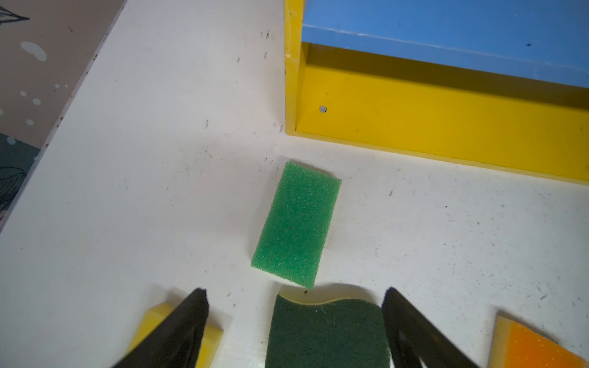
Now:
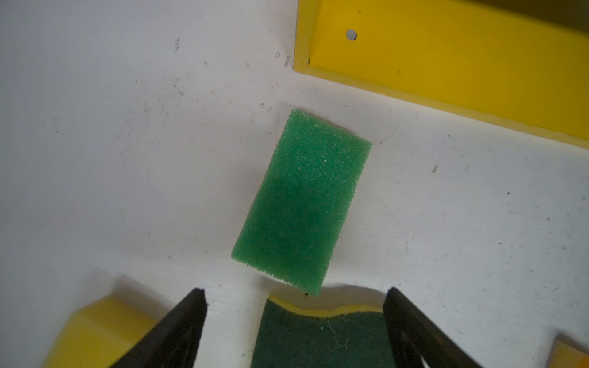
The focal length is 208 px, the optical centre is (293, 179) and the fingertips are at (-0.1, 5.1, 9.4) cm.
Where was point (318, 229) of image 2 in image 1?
[309, 241]
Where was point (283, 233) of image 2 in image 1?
[285, 246]
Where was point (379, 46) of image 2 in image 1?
[342, 114]
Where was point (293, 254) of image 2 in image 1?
[293, 260]
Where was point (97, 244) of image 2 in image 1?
[155, 265]
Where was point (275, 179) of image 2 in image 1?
[278, 209]
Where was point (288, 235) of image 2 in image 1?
[289, 247]
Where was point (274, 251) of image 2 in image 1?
[279, 258]
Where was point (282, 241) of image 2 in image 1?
[284, 251]
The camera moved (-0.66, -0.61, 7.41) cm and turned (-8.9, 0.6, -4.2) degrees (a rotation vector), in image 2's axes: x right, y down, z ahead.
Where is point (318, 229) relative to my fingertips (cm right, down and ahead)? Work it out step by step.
Match in image 1: (309, 241)
Lens distortion: small, but non-square pixels can throw off triangulation
Depth ≈ 14.9 cm
Right of the camera ≈ 1.8 cm
Down from the camera ≈ 3.3 cm
Offset = (right, down, depth) - fingertips = (1.8, 3.3, 14.9) - (-0.1, 5.1, 9.4) = (1.9, -1.8, 5.5) cm
Between the fingers? no
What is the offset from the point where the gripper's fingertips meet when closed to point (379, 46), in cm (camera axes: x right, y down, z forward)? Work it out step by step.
Match in image 1: (342, 114)
Lens distortion: small
Without the rotation = (342, 114) rotated by (8.9, -0.6, 4.2) degrees = (349, 81)
Shift in y = 81 - 46 = 35 px
Pixels from centre = 81 - 179 = -98 px
Depth = (focal length × move down - pixels from centre × move ahead) / shift = (208 × (-0.61) - (-98) × 7.41) / 35 = (-126.88 - (-726.18)) / 35 = 599.3 / 35 = 17.1 cm
Right of the camera ≈ 7.1 cm
Down from the camera ≈ -10.2 cm
Offset = (right, down, depth) - fingertips = (7.1, -10.2, 17.1) - (-0.1, 5.1, 9.4) = (7.2, -15.3, 7.7) cm
Between the fingers? no
